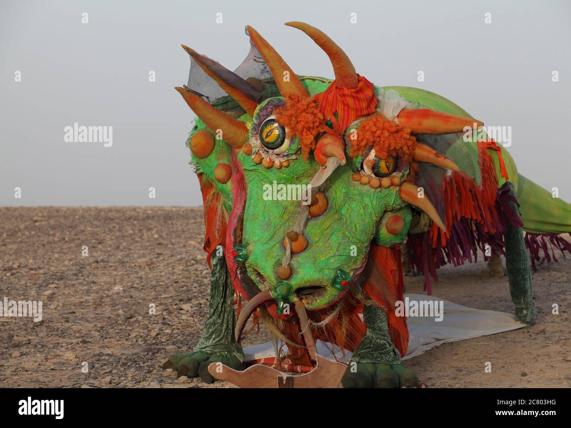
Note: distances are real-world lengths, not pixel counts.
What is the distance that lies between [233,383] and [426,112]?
206 cm

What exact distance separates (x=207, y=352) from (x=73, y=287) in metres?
3.55

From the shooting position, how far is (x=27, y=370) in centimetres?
468

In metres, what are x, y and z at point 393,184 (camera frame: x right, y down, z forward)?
(0.65, -0.18, 4.08)

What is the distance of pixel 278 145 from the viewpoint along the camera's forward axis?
4059 millimetres

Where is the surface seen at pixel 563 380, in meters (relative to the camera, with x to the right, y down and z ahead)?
(1.80, 1.08, 4.38)

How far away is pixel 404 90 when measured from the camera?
5572 millimetres

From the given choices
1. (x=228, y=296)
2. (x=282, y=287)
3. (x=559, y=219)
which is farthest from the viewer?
(x=559, y=219)

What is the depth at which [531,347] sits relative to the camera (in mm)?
5292

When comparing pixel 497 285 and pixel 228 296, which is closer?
pixel 228 296

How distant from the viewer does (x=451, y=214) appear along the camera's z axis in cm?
445

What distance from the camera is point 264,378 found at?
14.0 feet

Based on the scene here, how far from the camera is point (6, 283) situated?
7969mm

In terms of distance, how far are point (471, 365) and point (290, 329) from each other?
1441mm

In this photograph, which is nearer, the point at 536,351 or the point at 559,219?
the point at 536,351

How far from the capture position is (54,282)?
7.99m

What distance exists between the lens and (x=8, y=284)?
790 cm

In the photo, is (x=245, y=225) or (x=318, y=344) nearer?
(x=245, y=225)

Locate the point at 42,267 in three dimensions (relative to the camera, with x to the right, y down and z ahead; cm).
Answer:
(-322, 71, 900)

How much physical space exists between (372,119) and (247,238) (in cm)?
103

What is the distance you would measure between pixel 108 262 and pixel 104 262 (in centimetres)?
5

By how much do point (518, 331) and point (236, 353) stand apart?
2555 millimetres

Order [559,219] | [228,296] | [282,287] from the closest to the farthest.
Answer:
[282,287]
[228,296]
[559,219]
